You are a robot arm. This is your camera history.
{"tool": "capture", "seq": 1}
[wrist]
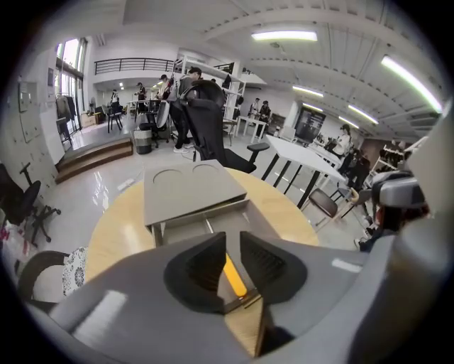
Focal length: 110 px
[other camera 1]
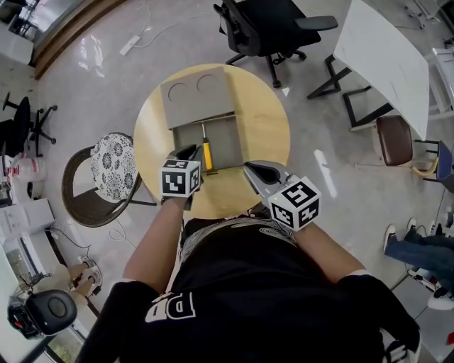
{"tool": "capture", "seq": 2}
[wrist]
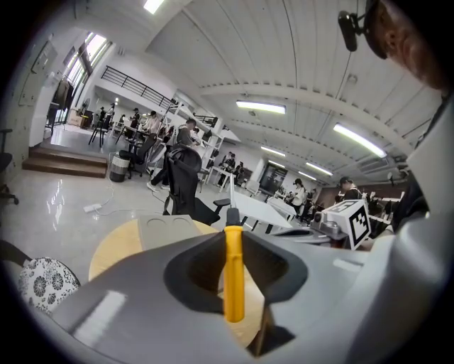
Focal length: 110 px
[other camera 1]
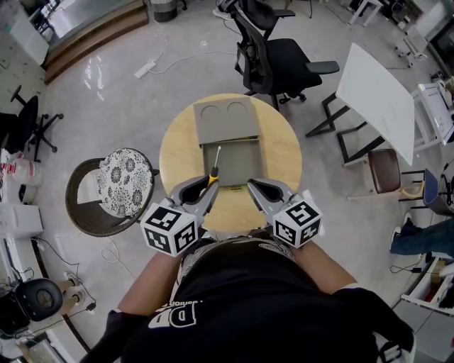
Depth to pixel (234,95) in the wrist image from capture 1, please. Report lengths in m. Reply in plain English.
By my estimate, pixel (234,95) in the wrist image from capture 1 is 3.0 m from the camera.
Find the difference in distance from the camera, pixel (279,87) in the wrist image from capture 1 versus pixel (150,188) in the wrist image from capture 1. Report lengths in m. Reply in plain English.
The extra depth of pixel (279,87) in the wrist image from capture 1 over pixel (150,188) in the wrist image from capture 1 is 3.4 m.
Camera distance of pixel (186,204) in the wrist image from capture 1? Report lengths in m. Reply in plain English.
Pixel (186,204) in the wrist image from capture 1 appears at a camera distance of 0.2 m.
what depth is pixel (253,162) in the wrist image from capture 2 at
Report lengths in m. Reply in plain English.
The photo places pixel (253,162) in the wrist image from capture 2 at a depth of 4.9 m.
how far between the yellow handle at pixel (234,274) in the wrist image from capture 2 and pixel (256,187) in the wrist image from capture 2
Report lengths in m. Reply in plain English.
The segment joining the yellow handle at pixel (234,274) in the wrist image from capture 2 and pixel (256,187) in the wrist image from capture 2 has a length of 4.4 m.
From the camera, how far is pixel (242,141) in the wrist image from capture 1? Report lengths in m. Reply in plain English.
The range from the camera to pixel (242,141) in the wrist image from capture 1 is 3.5 m.
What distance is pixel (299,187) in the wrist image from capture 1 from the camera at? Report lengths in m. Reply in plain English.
The scene depth at pixel (299,187) in the wrist image from capture 1 is 1.9 m.
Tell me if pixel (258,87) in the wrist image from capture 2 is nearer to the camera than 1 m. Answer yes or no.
no
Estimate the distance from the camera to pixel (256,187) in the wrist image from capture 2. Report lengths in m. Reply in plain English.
The estimated depth of pixel (256,187) in the wrist image from capture 2 from the camera is 4.3 m.
